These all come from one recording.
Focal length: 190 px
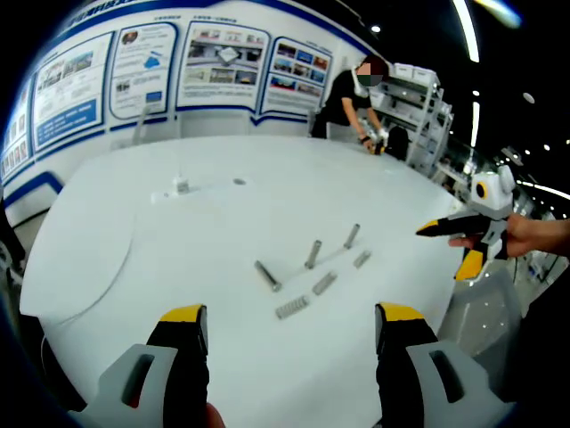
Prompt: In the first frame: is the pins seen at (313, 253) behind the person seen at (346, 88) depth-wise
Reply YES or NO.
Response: NO

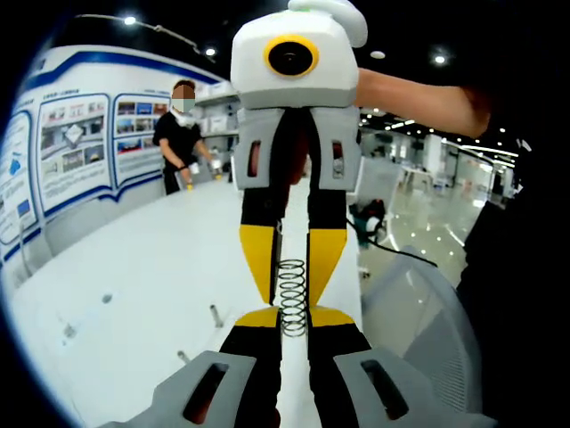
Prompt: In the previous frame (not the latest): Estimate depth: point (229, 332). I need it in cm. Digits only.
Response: 20.1

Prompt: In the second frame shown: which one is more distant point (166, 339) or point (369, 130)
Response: point (369, 130)

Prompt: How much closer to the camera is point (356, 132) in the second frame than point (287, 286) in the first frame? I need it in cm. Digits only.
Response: 17.6

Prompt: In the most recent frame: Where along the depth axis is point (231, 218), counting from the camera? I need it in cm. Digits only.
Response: 79.7

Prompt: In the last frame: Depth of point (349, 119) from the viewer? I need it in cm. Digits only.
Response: 10.5

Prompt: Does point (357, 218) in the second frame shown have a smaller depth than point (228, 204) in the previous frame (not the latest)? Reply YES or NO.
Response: NO

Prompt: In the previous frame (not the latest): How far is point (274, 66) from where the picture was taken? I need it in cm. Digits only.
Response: 172.3

